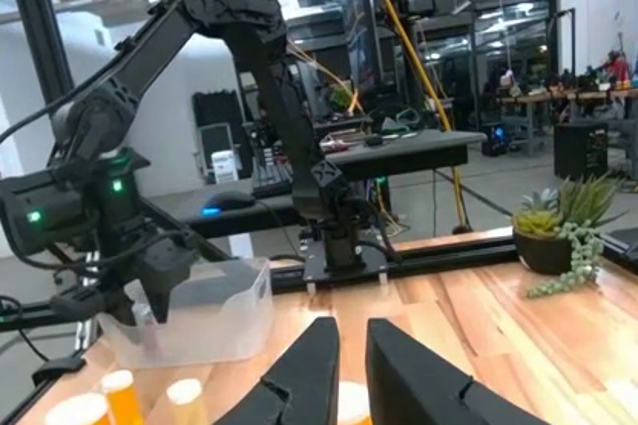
How far do I shift left or right to line up with the round white cap at (117,381)?
Just about 184 millimetres left.
Approach-axis distance from fingertips to the round white cap at (117,381), please.
The round white cap at (117,381): 278 millimetres.
